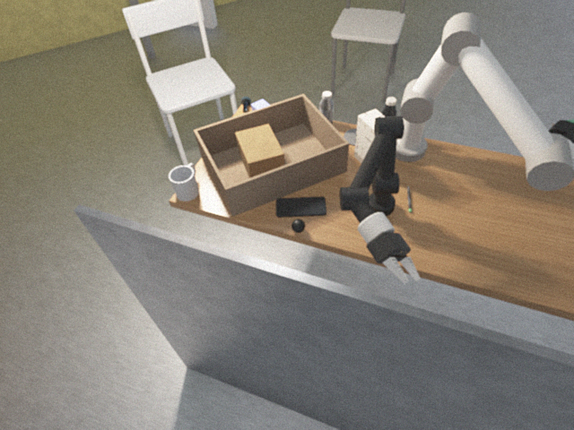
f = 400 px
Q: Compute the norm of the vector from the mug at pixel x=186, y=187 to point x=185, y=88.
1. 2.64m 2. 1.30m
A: 2.
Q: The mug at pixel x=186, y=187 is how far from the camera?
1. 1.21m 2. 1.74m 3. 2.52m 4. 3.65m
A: 1.
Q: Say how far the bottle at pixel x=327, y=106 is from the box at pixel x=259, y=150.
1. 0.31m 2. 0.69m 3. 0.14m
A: 1.
